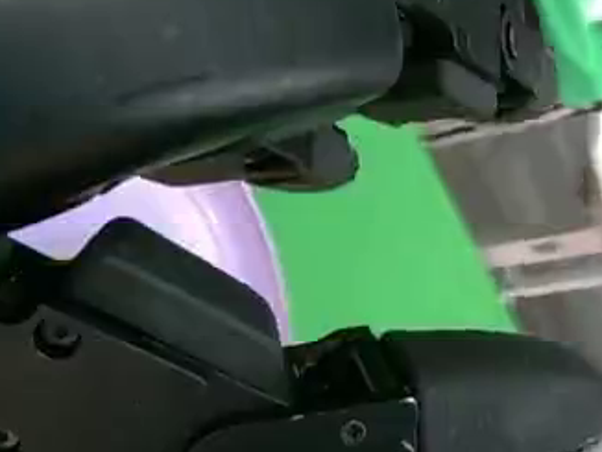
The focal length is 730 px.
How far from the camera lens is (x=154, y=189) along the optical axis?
1.102 ft

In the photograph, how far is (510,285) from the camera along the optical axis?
283.2 cm

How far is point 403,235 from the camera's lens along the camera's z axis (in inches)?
21.80

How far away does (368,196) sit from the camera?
1.699 feet

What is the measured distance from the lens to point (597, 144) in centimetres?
114.2

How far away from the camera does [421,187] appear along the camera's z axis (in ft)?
1.968

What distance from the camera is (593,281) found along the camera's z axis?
2692 mm
